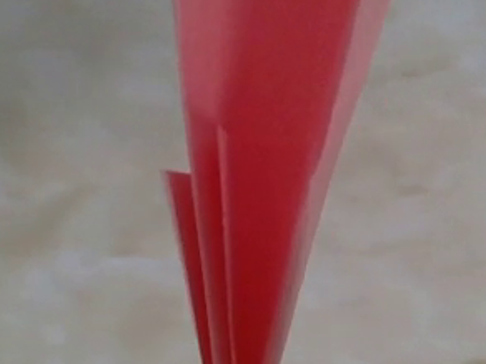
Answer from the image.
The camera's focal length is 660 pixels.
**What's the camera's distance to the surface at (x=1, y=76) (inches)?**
10.4 inches.

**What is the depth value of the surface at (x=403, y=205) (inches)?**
9.6 inches.

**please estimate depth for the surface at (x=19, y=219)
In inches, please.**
10.1 inches.

